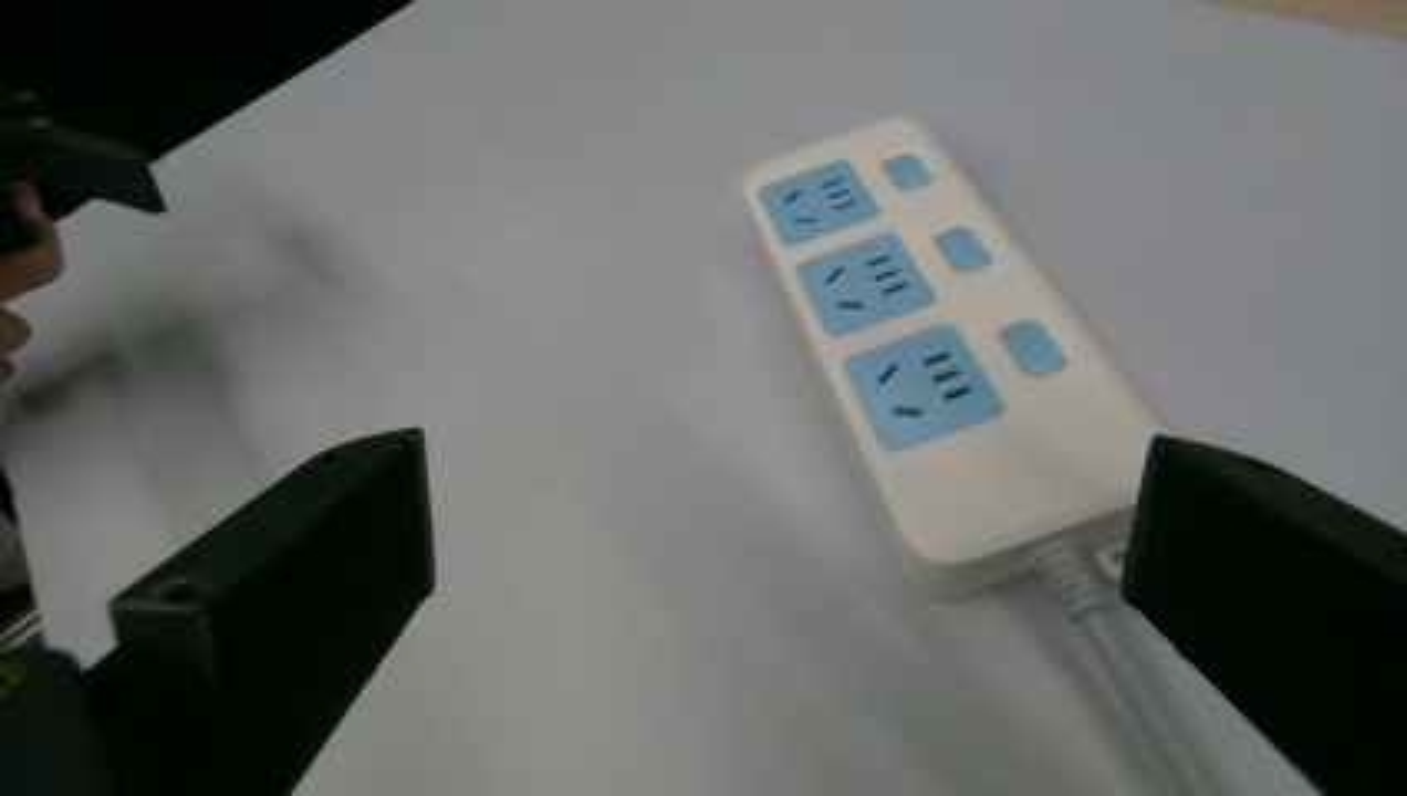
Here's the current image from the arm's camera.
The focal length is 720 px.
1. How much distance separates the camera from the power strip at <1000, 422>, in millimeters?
Around 187 mm.
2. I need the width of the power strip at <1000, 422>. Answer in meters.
Around 0.071 m.
